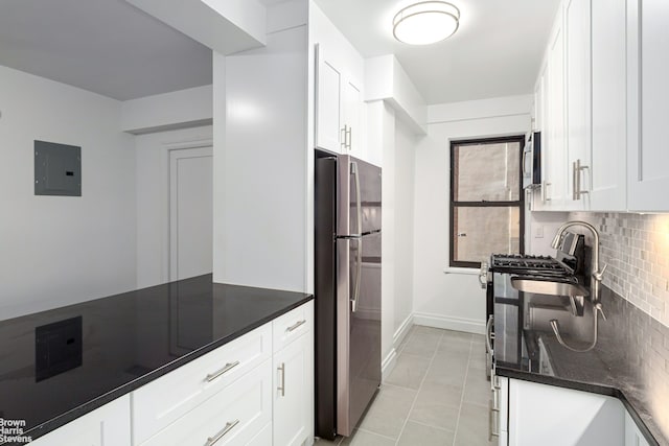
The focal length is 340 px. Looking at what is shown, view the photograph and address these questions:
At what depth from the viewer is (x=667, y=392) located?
844 mm

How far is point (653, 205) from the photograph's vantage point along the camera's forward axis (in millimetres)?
755

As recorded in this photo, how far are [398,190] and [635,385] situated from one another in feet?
8.52

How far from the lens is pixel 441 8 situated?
191 cm

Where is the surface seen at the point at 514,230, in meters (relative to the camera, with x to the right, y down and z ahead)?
(1.94, 0.08, 3.69)

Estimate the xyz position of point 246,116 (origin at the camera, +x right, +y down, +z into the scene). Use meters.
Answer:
(-0.53, -0.64, 2.08)

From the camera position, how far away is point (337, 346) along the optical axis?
192cm

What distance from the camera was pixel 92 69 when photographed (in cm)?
281

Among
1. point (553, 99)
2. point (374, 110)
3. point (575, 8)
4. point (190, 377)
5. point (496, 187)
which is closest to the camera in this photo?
point (190, 377)

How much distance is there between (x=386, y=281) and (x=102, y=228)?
2882 millimetres

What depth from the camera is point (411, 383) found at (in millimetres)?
2662

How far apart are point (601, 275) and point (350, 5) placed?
2120 millimetres

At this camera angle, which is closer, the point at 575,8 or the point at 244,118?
the point at 575,8

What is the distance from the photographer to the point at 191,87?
3.25 meters

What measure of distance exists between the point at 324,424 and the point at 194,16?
2.27 m

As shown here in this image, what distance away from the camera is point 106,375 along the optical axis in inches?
37.9

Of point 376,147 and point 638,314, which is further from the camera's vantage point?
point 376,147

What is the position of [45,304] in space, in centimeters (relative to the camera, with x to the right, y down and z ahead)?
(-251, 71, 298)

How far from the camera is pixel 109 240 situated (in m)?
3.55

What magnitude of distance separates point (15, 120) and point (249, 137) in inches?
88.4

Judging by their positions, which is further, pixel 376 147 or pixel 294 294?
pixel 376 147

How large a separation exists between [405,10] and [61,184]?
321 cm

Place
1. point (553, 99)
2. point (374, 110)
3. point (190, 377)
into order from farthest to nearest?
point (374, 110), point (553, 99), point (190, 377)
